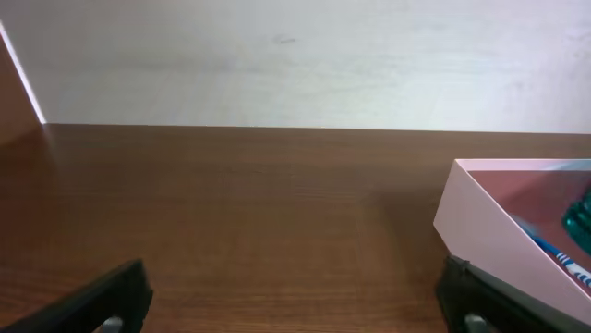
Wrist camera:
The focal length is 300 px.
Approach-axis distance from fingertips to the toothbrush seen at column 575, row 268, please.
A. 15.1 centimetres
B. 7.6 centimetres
A. 15.1 centimetres
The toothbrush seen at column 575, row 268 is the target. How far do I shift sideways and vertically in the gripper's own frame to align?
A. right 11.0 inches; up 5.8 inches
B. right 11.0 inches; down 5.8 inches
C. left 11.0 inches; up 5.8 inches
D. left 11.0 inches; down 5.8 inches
B. right 11.0 inches; down 5.8 inches
